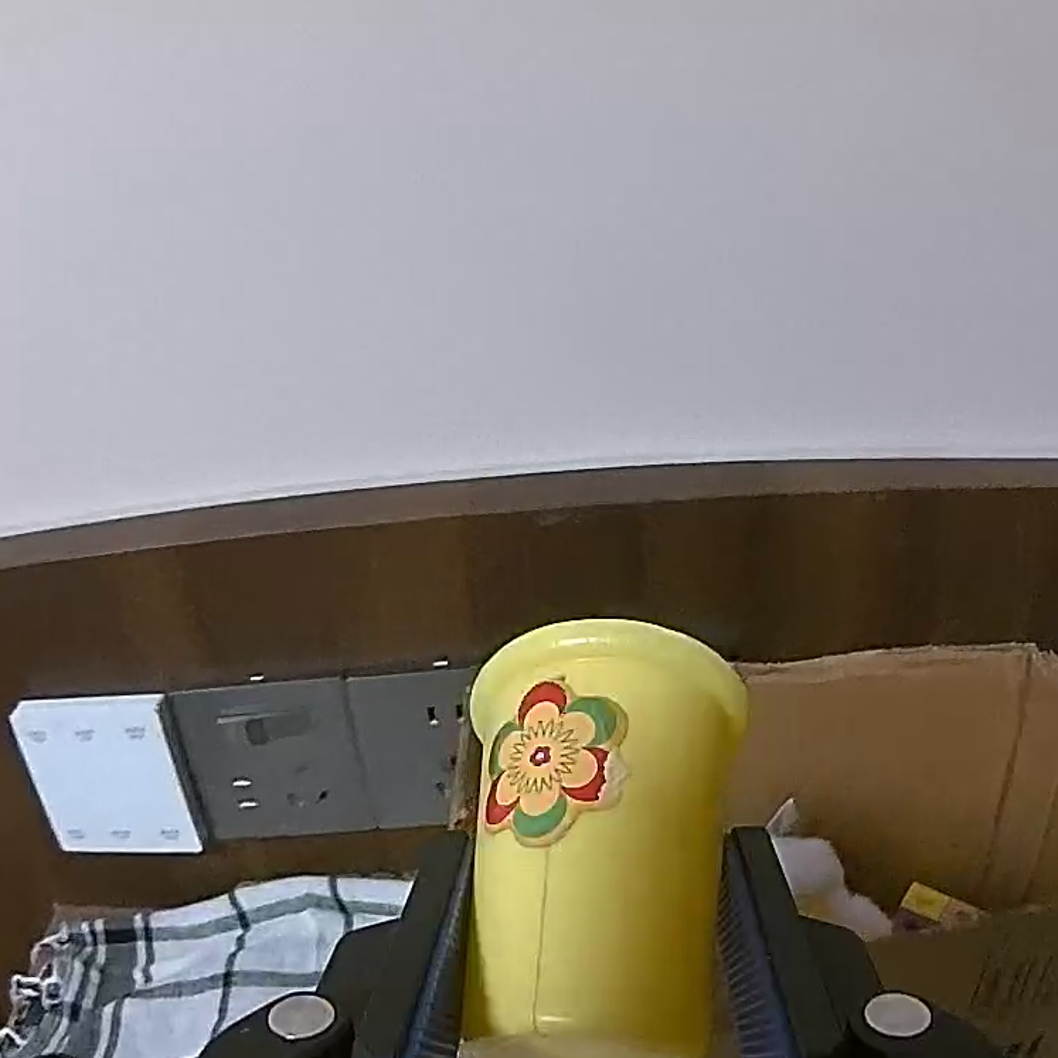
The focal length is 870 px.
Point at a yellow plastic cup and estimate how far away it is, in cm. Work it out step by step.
Position in the image: (609, 731)
Edges: (475, 849), (719, 853)
Apparent span = √((719 − 475)² + (853 − 849)²) = 244 px
Real span ≈ 3.0 cm
Depth = focal length × real span / apparent span = 870 × 3.0 / 244 = 10.7 cm
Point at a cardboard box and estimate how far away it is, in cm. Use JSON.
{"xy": [987, 775], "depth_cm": 34.9}
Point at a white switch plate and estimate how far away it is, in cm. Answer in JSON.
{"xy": [98, 757], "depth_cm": 36.2}
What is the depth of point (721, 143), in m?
0.325
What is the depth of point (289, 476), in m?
0.371
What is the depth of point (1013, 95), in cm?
31.9
